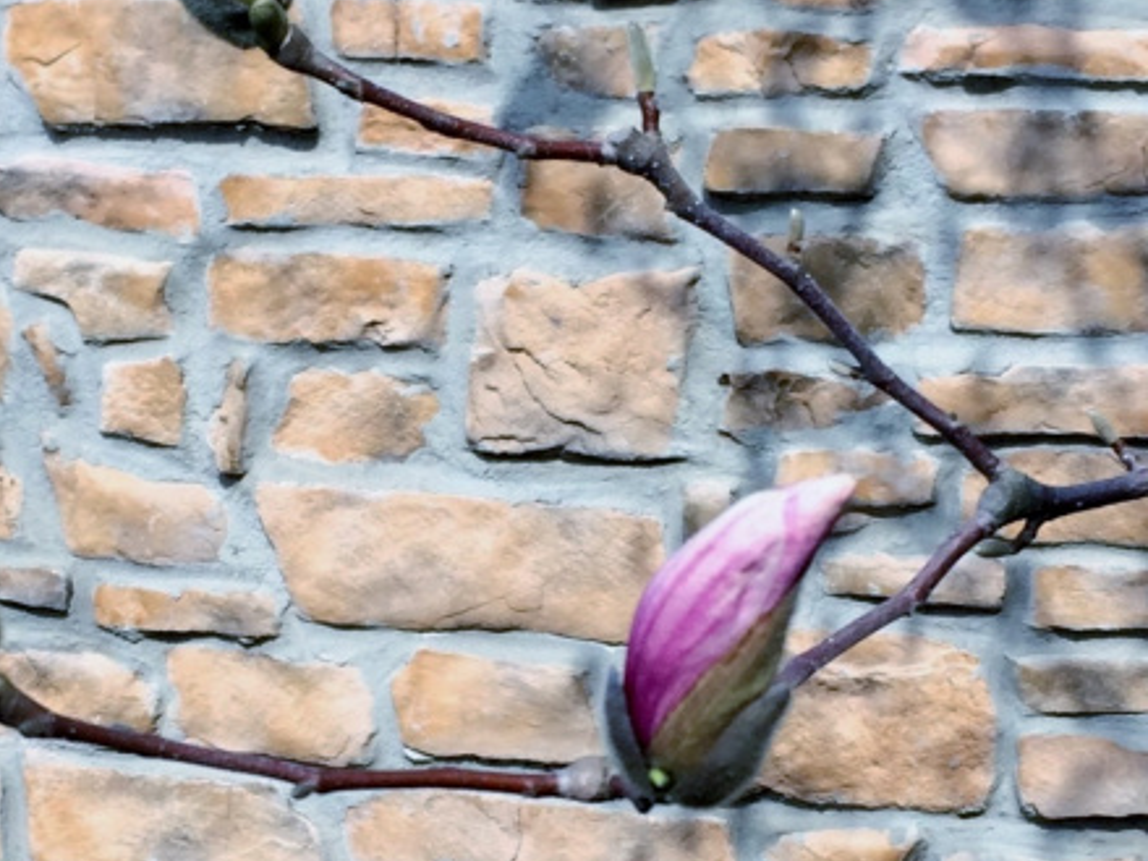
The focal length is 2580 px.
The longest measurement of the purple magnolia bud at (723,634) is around 60 millimetres.
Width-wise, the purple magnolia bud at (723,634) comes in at 27 millimetres.
